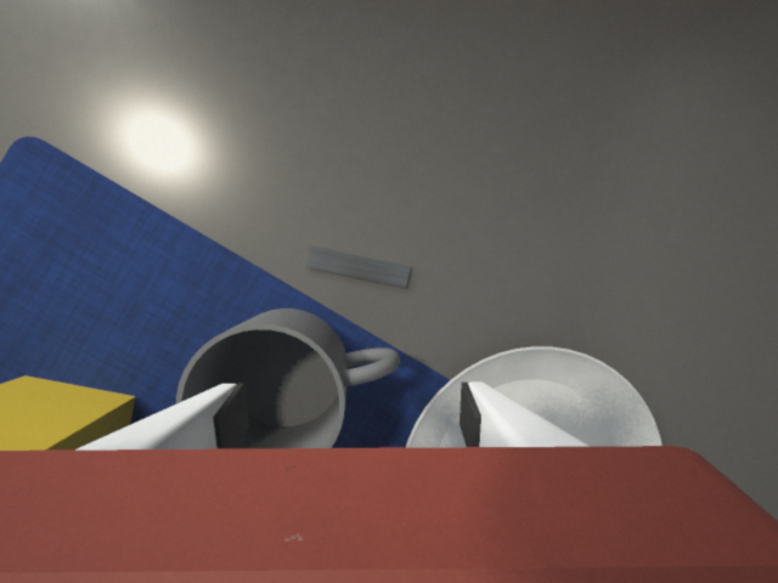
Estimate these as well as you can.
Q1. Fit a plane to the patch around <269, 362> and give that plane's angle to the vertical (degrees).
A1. 90

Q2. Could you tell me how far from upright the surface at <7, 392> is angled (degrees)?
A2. 0

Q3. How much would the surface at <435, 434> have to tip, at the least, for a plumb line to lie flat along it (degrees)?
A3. 69

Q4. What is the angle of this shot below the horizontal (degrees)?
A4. 84

